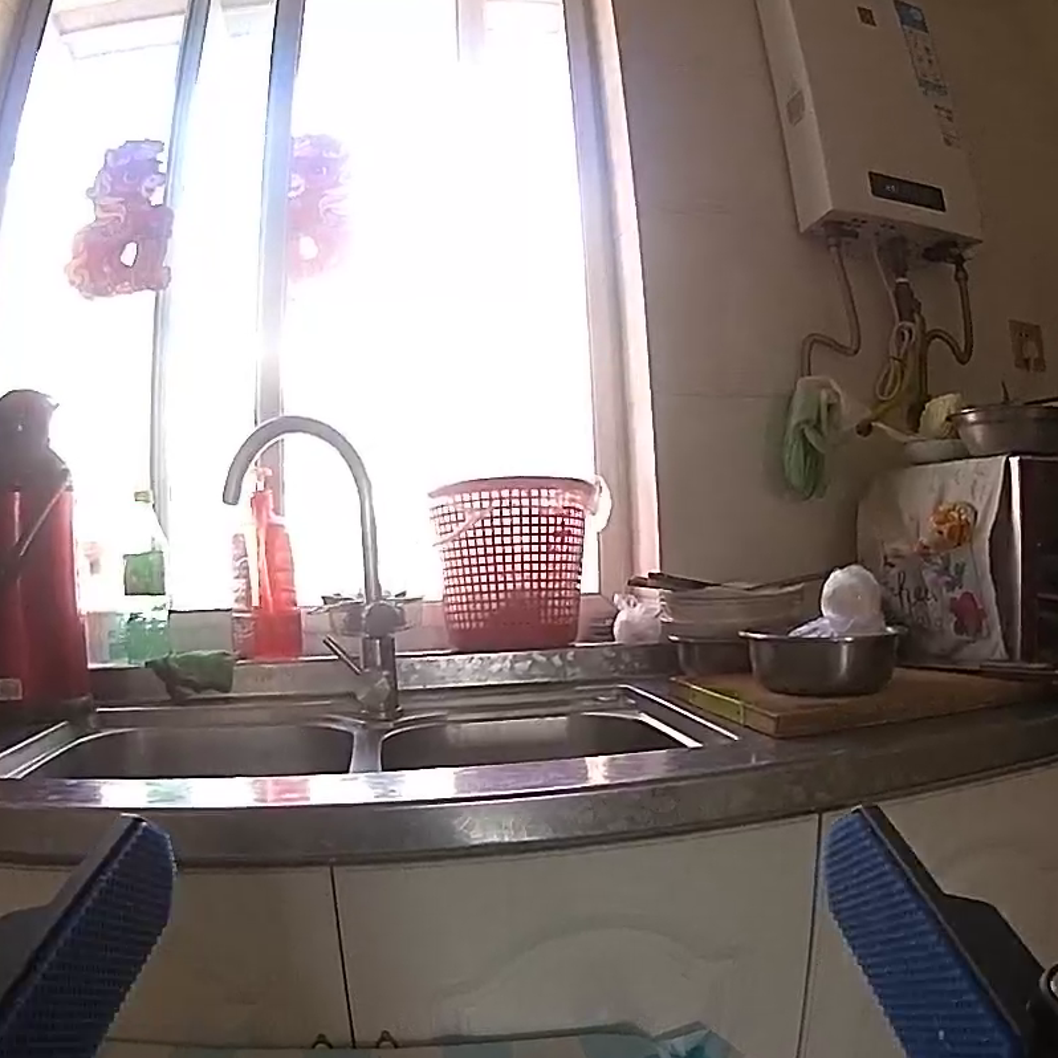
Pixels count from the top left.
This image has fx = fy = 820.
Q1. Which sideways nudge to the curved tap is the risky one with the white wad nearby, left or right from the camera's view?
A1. right

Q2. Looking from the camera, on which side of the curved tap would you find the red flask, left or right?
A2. left

